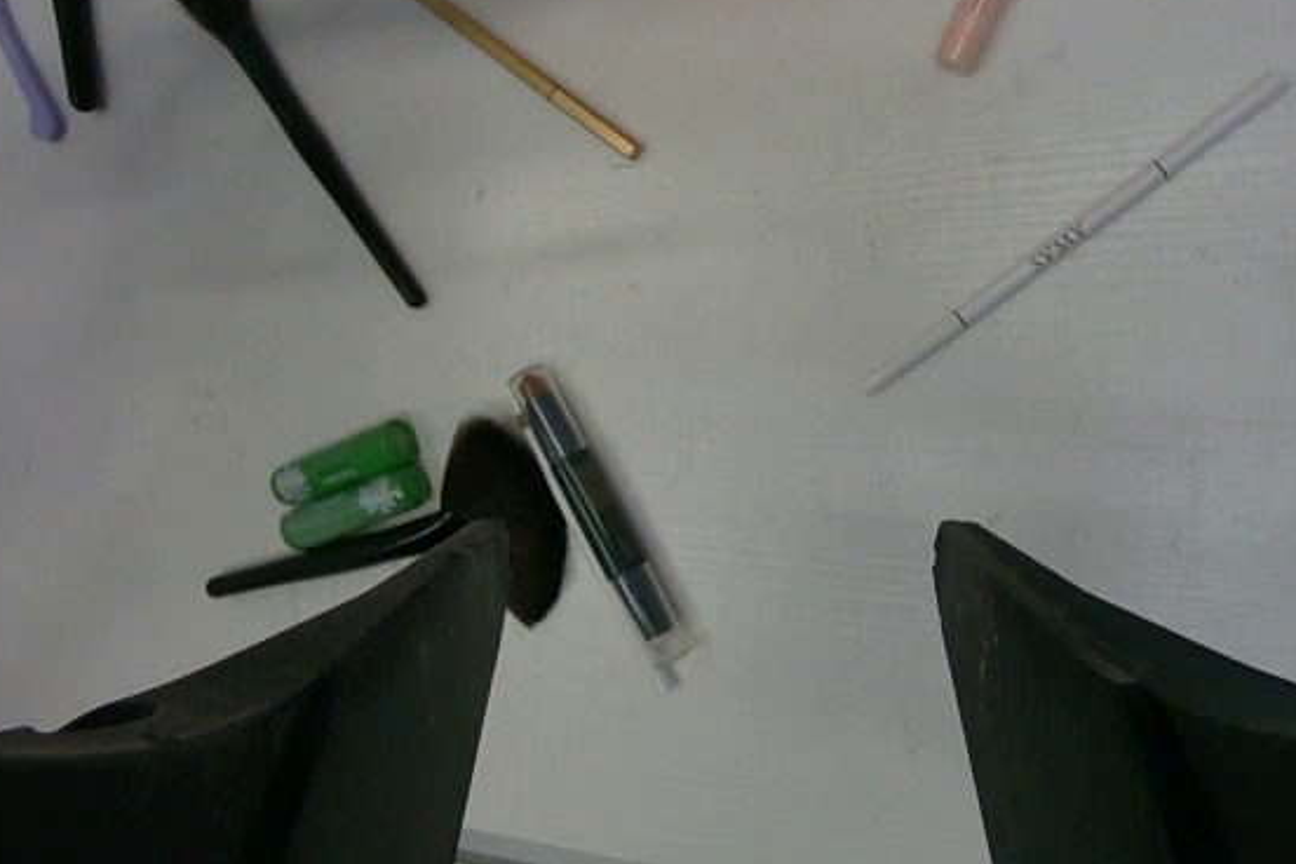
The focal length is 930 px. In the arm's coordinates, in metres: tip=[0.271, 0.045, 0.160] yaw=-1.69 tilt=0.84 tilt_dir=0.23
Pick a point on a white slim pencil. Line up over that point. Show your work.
White slim pencil: at (1261, 92)
Spot straight below the gripper: (901, 438)
Gap right in the picture ~ 0.104 m
Gap up in the picture ~ 0.104 m
Picture right, in the arm's axes = (cos(yaw), sin(yaw)) = (cos(-1.69), sin(-1.69)) = (-0.119, -0.993)
Picture up, in the arm's axes = (-sin(yaw), cos(yaw)) = (0.993, -0.119)
Move = gap right * picture right + gap up * picture up = 0.104 * (-0.119, -0.993) + 0.104 * (0.993, -0.119) = (0.091, -0.116) m
New position = tip + move = (0.271, 0.045) + (0.091, -0.116) = (0.362, -0.071) m
Length of the move = sqrt(0.091**2 + (-0.116)**2) = 0.147 m
Already lined up (within 0.02 m)? 0.147 >= 0.02, so no
